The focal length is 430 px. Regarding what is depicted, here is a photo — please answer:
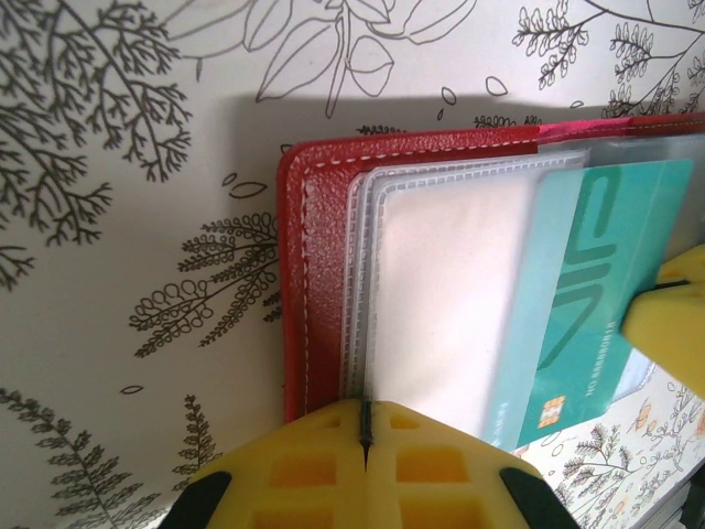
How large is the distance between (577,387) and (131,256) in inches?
5.02

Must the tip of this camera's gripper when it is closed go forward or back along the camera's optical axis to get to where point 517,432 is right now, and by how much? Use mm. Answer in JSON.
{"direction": "forward", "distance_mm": 32}

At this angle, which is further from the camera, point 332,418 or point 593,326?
point 593,326

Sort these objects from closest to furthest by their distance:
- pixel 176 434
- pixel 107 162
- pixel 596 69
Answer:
pixel 107 162, pixel 176 434, pixel 596 69

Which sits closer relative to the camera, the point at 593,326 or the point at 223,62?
the point at 223,62

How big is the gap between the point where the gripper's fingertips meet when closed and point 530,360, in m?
0.049

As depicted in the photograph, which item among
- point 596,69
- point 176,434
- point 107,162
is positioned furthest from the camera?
point 596,69

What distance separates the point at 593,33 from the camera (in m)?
0.101

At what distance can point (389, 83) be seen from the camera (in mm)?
78

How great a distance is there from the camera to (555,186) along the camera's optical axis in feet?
0.303

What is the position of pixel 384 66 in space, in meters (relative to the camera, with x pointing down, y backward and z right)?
(-0.036, -0.077, 0.005)

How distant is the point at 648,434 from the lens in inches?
8.58

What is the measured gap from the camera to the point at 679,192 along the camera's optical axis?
113mm

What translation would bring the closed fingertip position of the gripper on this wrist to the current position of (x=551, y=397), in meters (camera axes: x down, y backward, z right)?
(0.005, -0.032, 0.056)

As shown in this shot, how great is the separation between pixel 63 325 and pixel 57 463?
1.00 inches

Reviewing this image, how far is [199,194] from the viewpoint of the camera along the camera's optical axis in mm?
68

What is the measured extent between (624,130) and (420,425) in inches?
3.65

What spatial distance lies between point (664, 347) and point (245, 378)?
11.2 cm

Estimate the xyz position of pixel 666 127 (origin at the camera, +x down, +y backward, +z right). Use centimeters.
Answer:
(-4.0, -12.2, 8.9)

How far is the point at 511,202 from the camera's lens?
3.47 inches

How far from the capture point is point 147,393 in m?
0.075

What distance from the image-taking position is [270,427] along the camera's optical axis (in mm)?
91

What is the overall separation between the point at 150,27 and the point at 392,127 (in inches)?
1.69

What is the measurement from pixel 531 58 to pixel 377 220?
0.179 ft

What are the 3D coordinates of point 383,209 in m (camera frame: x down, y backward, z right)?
(-0.010, -0.075, 0.005)

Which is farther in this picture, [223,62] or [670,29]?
[670,29]

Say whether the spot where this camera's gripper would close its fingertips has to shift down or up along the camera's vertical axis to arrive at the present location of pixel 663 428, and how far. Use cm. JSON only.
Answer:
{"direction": "down", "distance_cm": 5.3}
